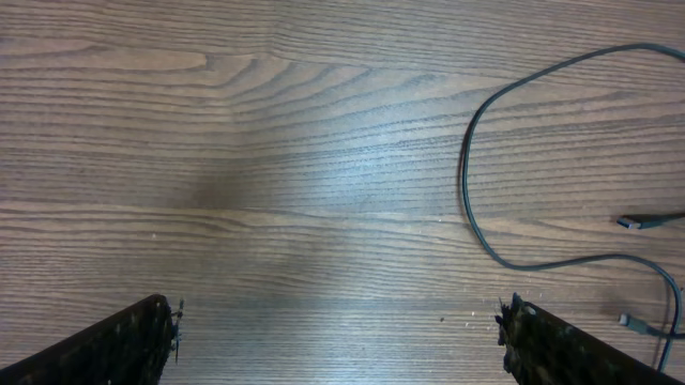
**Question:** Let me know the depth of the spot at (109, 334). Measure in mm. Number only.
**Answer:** 72

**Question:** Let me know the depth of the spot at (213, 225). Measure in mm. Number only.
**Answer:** 278

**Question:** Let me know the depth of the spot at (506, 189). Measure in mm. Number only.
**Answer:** 303

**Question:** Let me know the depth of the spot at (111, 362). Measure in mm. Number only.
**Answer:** 73

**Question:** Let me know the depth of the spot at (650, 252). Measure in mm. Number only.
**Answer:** 319

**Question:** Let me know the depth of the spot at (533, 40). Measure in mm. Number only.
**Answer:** 302

